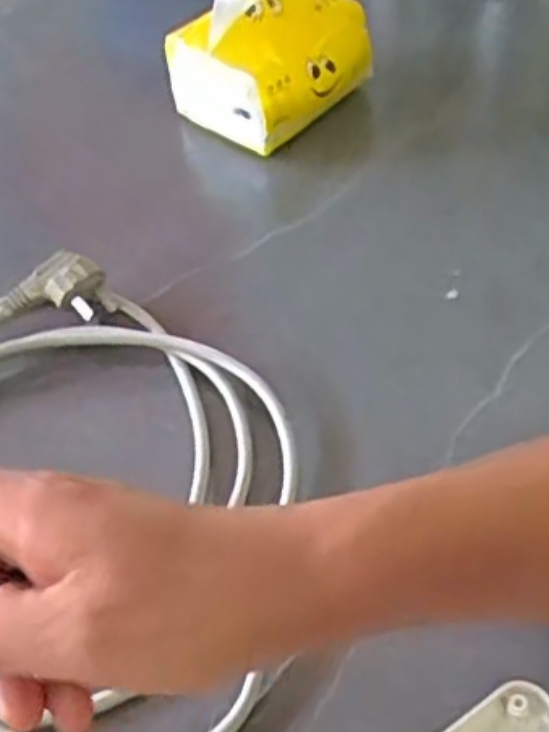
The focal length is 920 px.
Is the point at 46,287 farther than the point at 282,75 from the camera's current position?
No

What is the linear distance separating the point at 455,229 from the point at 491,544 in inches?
11.25

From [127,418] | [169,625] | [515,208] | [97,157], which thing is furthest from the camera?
[97,157]

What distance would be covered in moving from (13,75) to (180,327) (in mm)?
297

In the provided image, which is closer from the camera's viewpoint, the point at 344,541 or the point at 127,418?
the point at 344,541

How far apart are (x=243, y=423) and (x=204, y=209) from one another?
7.32 inches

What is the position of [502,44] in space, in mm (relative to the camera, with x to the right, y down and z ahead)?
(171, -241, 682)

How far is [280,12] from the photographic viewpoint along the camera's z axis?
58.6cm

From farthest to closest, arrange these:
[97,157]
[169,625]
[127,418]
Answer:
[97,157], [127,418], [169,625]

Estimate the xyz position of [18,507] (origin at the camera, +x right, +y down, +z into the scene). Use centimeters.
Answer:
(-7.6, 4.2, 27.3)

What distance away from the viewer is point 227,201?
591 millimetres

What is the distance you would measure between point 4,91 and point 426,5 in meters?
0.36

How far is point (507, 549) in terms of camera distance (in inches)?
11.55

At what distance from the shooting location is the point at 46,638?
25.5cm

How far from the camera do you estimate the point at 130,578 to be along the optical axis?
257mm

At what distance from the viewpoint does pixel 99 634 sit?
25.3 centimetres

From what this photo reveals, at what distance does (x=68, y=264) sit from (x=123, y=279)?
4.5 cm

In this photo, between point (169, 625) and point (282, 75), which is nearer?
point (169, 625)

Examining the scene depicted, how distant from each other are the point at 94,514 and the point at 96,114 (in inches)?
18.26

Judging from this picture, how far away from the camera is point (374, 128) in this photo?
2.028ft

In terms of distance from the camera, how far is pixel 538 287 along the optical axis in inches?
19.46

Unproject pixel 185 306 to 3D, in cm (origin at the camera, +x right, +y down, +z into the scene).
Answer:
(-5.0, -3.3, 51.4)

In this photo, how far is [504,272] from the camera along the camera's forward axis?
0.51 m
